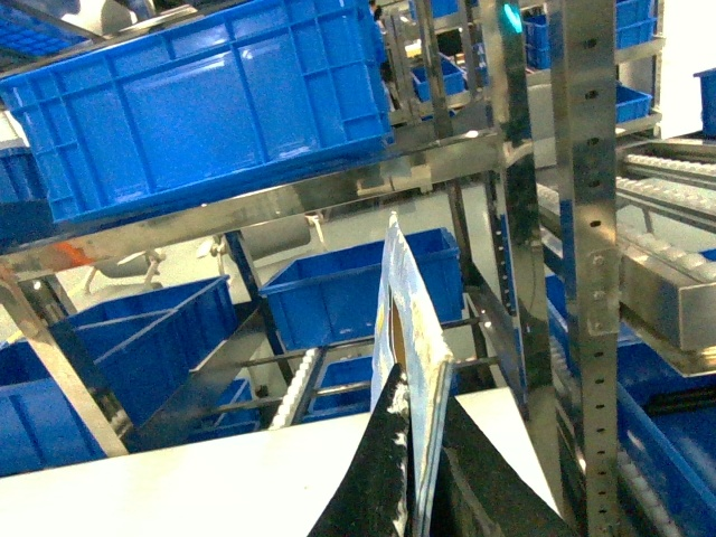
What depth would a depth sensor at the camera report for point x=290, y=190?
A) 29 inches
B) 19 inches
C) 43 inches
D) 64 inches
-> B
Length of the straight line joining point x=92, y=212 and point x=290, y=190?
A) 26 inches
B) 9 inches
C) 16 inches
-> B
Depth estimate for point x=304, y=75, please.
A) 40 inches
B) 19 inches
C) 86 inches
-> B
